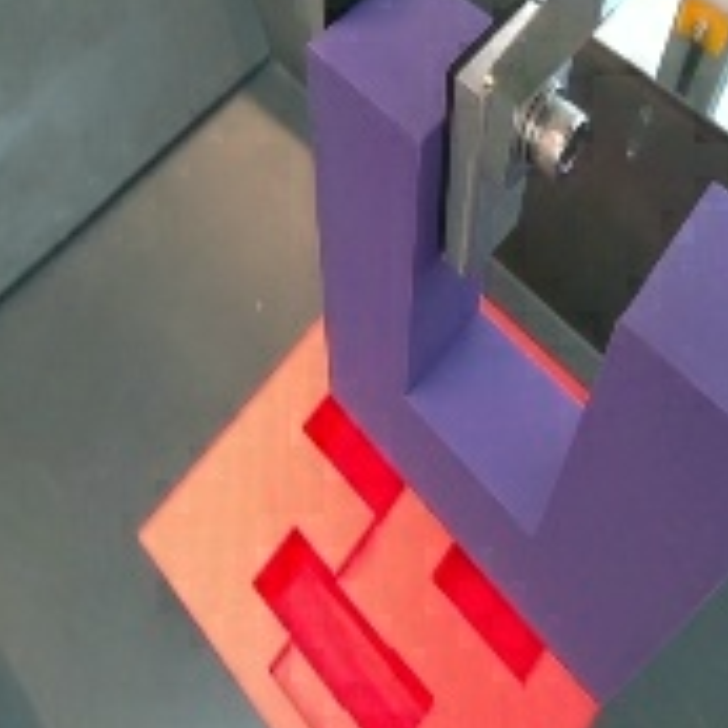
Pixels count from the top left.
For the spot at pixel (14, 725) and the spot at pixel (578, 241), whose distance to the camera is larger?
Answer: the spot at pixel (578, 241)
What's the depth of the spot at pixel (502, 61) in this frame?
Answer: 0.112 meters
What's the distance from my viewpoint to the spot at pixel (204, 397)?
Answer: 0.471 meters
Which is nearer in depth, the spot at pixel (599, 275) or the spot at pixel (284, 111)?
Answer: the spot at pixel (599, 275)
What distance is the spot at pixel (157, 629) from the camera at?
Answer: 0.412 meters
